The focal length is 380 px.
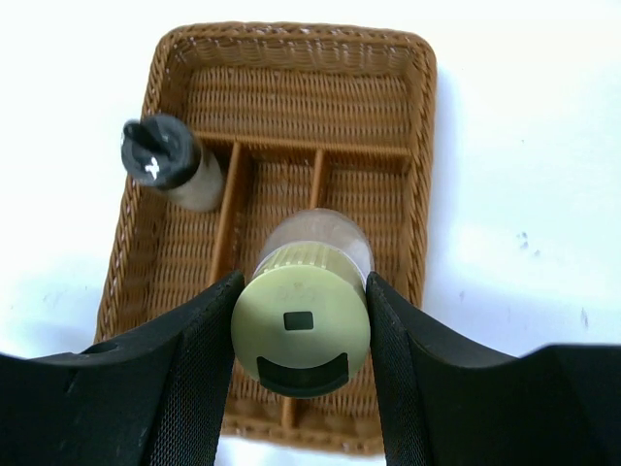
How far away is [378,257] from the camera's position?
1.290ft

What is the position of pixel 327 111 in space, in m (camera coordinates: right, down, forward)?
(0.010, -0.134, 0.429)

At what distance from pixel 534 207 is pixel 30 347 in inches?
22.38

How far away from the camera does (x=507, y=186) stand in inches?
15.75

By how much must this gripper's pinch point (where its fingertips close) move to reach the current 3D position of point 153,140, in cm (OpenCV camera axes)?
(-12.8, -9.2, 15.8)

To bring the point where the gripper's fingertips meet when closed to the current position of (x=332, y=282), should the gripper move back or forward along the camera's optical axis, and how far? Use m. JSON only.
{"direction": "back", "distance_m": 0.036}

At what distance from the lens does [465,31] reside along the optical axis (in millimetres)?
438

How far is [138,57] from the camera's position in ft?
1.558

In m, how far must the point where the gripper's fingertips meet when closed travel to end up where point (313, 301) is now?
0.035

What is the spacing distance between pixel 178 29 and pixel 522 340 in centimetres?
47.9

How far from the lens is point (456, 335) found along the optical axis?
3.39 inches

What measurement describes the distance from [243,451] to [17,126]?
0.474m

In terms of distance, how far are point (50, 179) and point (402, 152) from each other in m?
0.414

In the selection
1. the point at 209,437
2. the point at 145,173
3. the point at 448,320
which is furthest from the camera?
the point at 448,320

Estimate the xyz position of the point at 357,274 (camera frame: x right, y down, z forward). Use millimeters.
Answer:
(13, 15, 127)

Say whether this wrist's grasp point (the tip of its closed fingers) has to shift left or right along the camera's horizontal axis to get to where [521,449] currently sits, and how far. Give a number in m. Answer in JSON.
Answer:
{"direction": "right", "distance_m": 0.028}

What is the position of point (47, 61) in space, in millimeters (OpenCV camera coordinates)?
(-352, -218, 487)

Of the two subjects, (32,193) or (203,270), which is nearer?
(203,270)

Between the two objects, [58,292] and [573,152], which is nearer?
[573,152]

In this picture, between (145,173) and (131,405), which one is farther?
(145,173)

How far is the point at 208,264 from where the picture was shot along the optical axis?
0.411 meters

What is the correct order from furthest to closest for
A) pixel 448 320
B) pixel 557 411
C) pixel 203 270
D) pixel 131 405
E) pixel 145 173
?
pixel 203 270 > pixel 448 320 > pixel 145 173 > pixel 131 405 > pixel 557 411

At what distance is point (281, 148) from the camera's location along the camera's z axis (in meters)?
0.377

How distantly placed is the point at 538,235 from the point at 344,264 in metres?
0.341

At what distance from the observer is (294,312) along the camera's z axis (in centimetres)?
11.5

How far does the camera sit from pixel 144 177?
0.315m

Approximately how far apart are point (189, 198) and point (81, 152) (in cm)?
20.0
